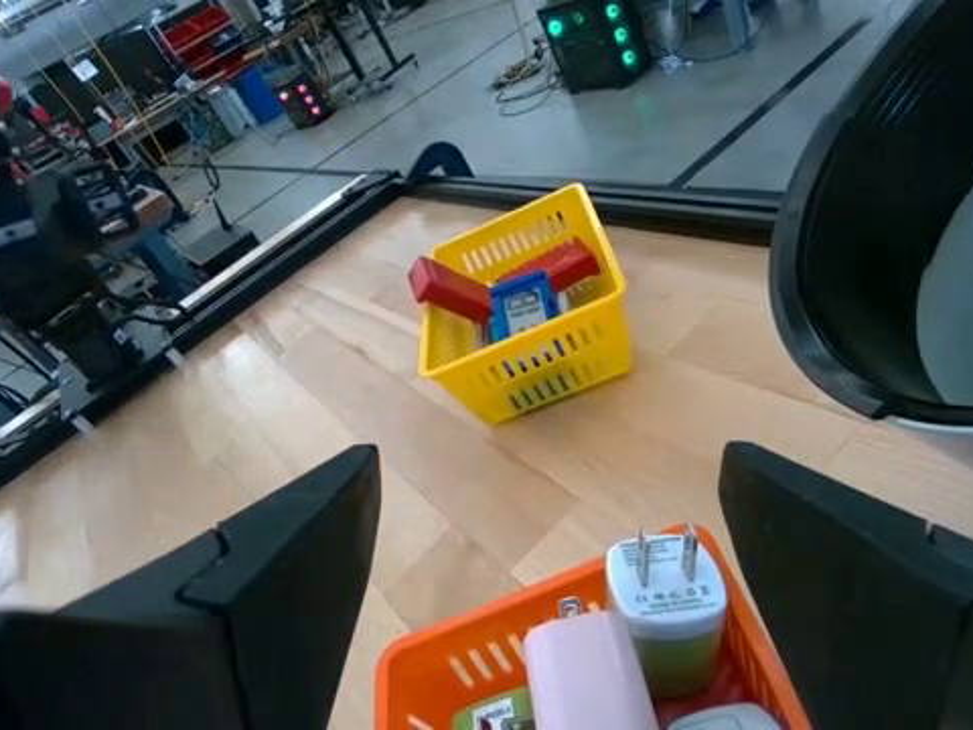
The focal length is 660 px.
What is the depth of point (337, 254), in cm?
71.9
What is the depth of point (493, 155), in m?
3.483
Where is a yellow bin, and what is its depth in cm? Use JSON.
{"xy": [513, 376], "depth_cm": 34.2}
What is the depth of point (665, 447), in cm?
30.5
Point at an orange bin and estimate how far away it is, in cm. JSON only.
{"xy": [451, 666], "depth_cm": 21.2}
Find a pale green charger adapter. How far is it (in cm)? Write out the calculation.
Location: (667, 591)
Endpoints: (641, 533), (707, 685)
Apparent span = √((707 - 641)² + (685 - 533)²) = 166 px
Physical span ≈ 4.4 cm
Distance = focal length × physical span / apparent span = 660 × 4.4 / 166 = 17.5 cm
